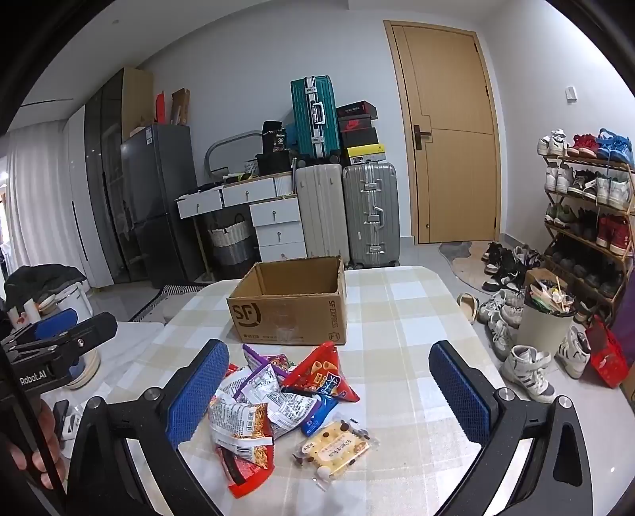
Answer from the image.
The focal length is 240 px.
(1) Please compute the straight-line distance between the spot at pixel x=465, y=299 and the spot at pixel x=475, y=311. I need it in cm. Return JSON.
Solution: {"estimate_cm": 12}
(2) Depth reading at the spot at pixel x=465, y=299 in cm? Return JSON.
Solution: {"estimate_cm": 122}
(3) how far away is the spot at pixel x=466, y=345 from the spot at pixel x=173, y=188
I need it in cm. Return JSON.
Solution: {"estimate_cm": 241}
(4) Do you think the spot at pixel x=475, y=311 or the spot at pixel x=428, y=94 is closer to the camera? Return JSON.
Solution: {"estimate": "spot at pixel x=475, y=311"}
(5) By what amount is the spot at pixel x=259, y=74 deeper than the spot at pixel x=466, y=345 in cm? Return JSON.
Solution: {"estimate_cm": 134}
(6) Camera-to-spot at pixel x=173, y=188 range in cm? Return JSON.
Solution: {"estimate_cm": 183}
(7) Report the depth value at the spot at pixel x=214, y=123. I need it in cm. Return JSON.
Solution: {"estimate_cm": 192}
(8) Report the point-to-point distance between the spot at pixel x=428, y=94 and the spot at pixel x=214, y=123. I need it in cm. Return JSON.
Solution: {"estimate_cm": 216}
